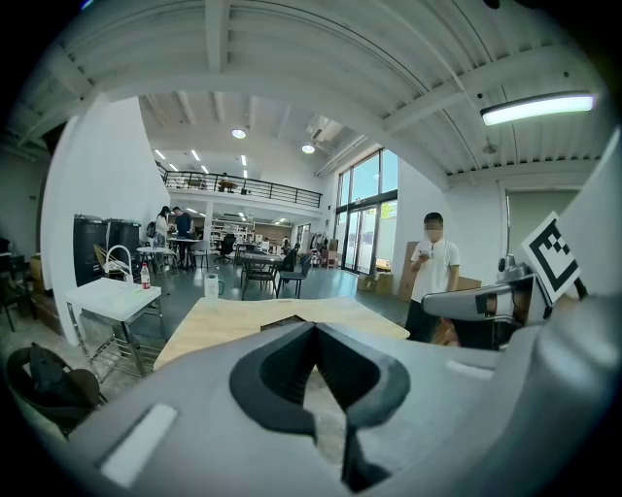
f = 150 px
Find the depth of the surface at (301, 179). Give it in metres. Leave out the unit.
6.31

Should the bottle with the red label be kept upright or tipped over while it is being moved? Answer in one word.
Upright

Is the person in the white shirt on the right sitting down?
No, that person is standing.

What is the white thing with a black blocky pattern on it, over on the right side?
It is a square marker tag with a printed code on it.

